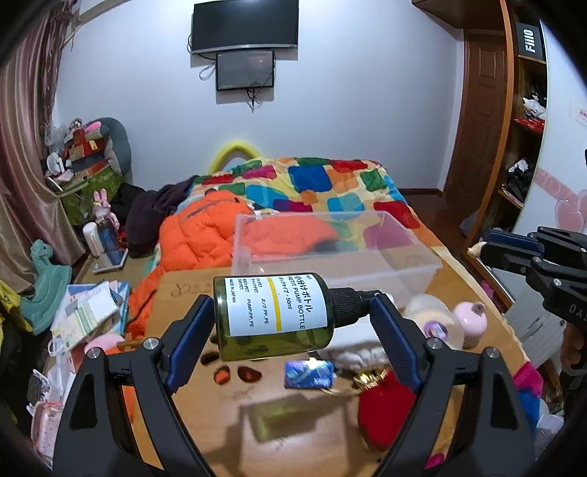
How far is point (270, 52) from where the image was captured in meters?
1.132

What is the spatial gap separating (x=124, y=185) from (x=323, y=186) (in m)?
1.026

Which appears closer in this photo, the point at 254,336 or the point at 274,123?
the point at 254,336

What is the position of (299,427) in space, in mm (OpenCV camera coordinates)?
(6, 173, 151)

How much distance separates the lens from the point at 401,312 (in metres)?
0.273

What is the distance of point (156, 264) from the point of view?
0.593m

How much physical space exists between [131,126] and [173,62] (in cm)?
57.8

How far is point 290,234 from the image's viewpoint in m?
0.360

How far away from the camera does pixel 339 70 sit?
134.7 centimetres

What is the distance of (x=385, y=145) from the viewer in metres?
1.799

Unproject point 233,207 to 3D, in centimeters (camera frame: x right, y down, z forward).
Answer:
(-12.6, -6.3, 46.1)

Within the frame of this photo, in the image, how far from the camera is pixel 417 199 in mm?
2102

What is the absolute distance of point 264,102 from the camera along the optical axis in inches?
55.84

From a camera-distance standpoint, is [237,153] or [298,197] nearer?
[298,197]

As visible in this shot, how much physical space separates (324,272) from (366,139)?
175.6 cm

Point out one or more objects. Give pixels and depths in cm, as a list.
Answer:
- small blue packet (308,374): 19.0 cm
- green pump bottle (272,319): 8.5 cm

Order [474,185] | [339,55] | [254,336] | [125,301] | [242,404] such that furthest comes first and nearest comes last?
1. [474,185]
2. [339,55]
3. [125,301]
4. [242,404]
5. [254,336]

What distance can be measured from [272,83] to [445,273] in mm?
1513
